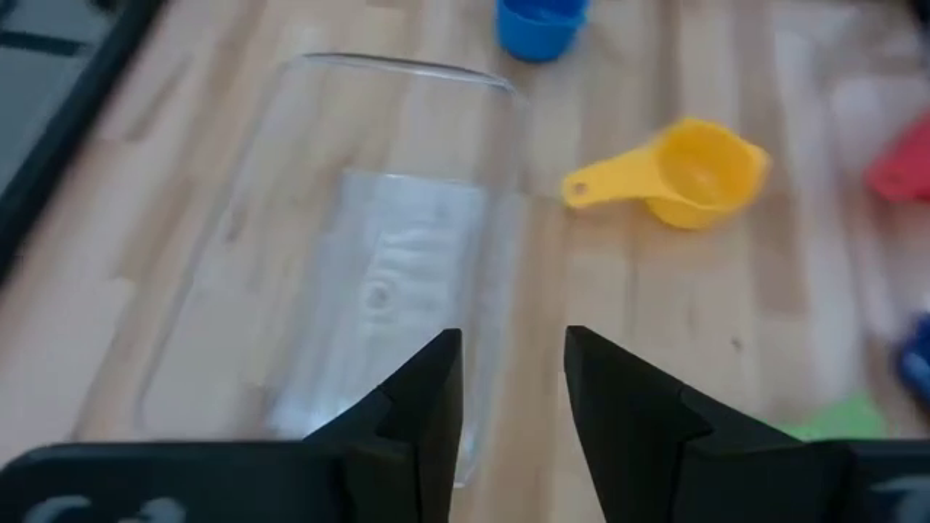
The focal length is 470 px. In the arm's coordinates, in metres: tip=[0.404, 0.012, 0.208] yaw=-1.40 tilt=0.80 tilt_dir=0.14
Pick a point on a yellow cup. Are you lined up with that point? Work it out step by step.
Yellow cup: at (695, 172)
Going straight down, the gripper lands at: (476, 442)
Gap right in the picture ≈ 0.172 m
Gap up in the picture ≈ 0.197 m
Picture right, in the arm's axes = (cos(yaw), sin(yaw)) = (cos(-1.40), sin(-1.40)) = (0.170, -0.985)
Picture up, in the arm's axes = (-sin(yaw), cos(yaw)) = (0.985, 0.170)
Move = gap right × picture right + gap up × picture up = 0.172 × (0.170, -0.985) + 0.197 × (0.985, 0.170) = (0.223, -0.136) m
Goal = tip + move = (0.404, 0.012) + (0.223, -0.136) = (0.627, -0.124) m
Length of the move = √(0.223² + (-0.136)²) = 0.261 m
Lined up (within 0.02 m)? 0.261 ≥ 0.02, so no
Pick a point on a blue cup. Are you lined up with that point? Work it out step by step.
Blue cup: at (538, 22)
Going straight down, the gripper lands at: (476, 442)
Gap right in the picture ≈ 0.051 m
Gap up in the picture ≈ 0.319 m
Picture right, in the arm's axes = (cos(yaw), sin(yaw)) = (cos(-1.40), sin(-1.40)) = (0.170, -0.985)
Picture up, in the arm's axes = (-sin(yaw), cos(yaw)) = (0.985, 0.170)
Move = gap right × picture right + gap up × picture up = 0.051 × (0.170, -0.985) + 0.319 × (0.985, 0.170) = (0.323, 0.004) m
Goal = tip + move = (0.404, 0.012) + (0.323, 0.004) = (0.727, 0.016) m
Length of the move = √(0.323² + 0.004²) = 0.323 m
Lined up (within 0.02 m)? 0.323 ≥ 0.02, so no
